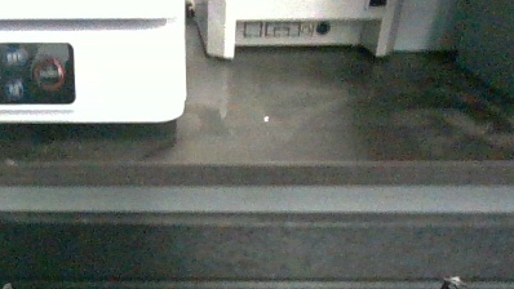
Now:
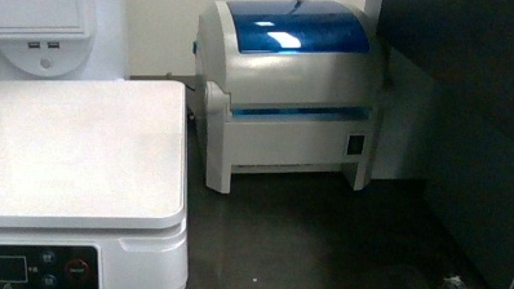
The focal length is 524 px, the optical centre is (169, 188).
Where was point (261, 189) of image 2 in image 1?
[270, 57]
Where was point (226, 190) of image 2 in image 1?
[230, 52]
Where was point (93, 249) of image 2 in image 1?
[67, 47]
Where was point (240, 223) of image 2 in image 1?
[247, 82]
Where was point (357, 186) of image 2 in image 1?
[379, 51]
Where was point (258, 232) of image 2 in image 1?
[268, 88]
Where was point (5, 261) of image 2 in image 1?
out of view
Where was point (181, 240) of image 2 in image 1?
[176, 44]
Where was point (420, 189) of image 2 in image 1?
[452, 55]
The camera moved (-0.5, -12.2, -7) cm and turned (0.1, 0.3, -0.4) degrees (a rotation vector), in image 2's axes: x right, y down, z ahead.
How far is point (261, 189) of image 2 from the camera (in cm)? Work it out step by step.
Match in image 1: (270, 57)
Lens distortion: small
Without the rotation = (270, 57) rotated by (-0.1, -0.3, 0.4) degrees = (268, 59)
Disparity in y = 59 - 189 = -130 px
Pixels from centre = 59 - 188 = -129 px
Depth = (focal length * move down - pixels from centre * move ahead) / disparity = (524 * (-12.2) - (-129) * (-7)) / (-130) = (-6392.8 - 903) / (-130) = -7295.8 / (-130) = 56.1 cm
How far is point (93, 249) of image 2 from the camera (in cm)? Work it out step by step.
Match in image 1: (67, 47)
Lens distortion: small
Without the rotation = (67, 47) rotated by (-0.1, -0.3, 0.4) degrees = (65, 47)
Disparity in y = 47 - 249 = -202 px
Pixels from centre = 47 - 188 = -141 px
Depth = (focal length * move down - pixels from centre * move ahead) / disparity = (524 * (-12.2) - (-141) * (-7)) / (-202) = (-6392.8 - 987) / (-202) = -7379.8 / (-202) = 36.5 cm
